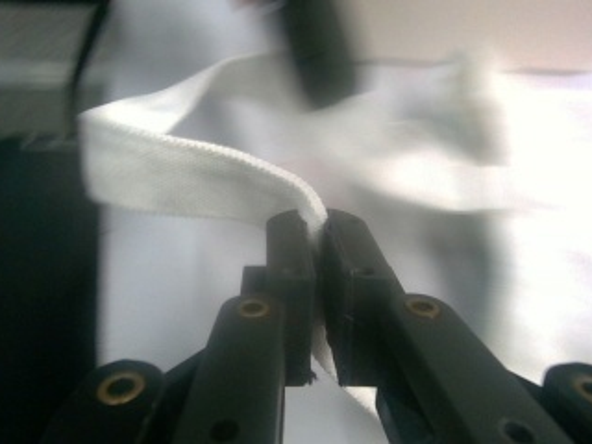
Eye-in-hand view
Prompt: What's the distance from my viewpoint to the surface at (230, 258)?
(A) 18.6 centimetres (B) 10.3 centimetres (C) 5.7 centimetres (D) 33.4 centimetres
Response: (A)

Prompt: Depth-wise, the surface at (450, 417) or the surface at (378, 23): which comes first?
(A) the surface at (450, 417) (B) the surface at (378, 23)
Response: (A)

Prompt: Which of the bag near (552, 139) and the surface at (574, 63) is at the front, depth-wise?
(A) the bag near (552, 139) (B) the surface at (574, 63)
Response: (A)

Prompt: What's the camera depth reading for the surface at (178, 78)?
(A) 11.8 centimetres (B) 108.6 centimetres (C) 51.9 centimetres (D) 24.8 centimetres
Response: (D)

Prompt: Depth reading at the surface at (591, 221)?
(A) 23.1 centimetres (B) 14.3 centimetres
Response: (A)

